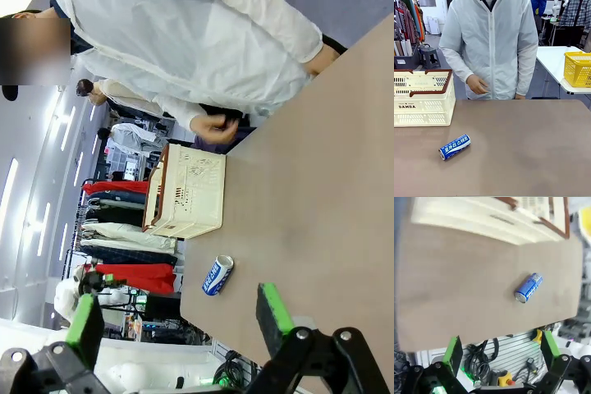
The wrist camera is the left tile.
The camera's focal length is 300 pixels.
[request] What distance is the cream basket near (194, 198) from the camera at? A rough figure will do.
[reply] That's 91 cm.
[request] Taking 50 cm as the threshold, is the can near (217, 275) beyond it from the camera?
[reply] yep
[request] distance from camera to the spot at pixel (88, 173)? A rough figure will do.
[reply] Depth: 536 cm.
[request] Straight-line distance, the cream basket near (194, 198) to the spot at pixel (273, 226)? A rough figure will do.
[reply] About 34 cm apart.
